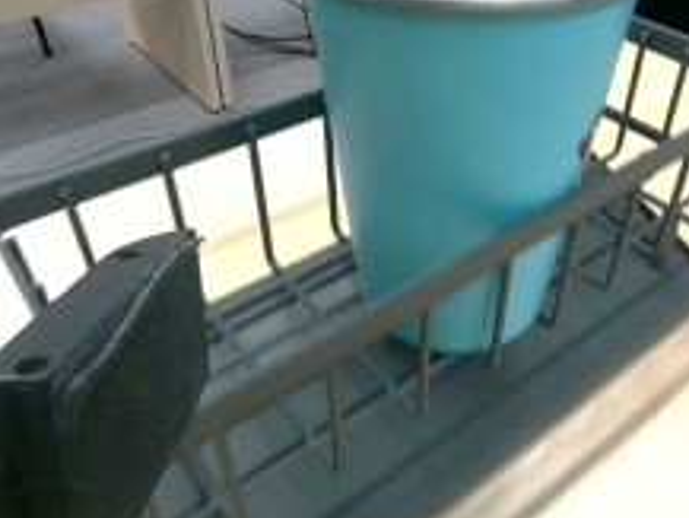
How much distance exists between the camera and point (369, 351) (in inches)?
9.44

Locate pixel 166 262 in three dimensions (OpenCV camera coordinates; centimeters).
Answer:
(-2.2, 0.0, 9.0)

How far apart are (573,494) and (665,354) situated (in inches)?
3.03

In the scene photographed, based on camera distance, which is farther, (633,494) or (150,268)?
(633,494)

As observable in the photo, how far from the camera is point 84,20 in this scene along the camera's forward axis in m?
2.24

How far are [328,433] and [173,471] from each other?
1.84 inches

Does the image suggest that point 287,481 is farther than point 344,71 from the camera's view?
Yes

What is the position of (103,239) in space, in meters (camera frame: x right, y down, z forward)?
(-0.113, -0.010, 0.340)

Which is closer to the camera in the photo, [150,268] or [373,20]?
[150,268]

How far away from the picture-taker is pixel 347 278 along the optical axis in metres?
0.25

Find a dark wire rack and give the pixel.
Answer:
(569,313)

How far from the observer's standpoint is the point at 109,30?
85.83 inches

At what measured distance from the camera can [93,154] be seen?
5.407ft

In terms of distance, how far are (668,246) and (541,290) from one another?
0.09 meters

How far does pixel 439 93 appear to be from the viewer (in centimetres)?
14.2

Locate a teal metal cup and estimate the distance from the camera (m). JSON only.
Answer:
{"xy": [474, 122], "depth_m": 0.146}

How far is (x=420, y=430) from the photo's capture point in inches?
8.85

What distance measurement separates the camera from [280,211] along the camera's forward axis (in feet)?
1.13

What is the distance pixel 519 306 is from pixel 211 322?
102 mm
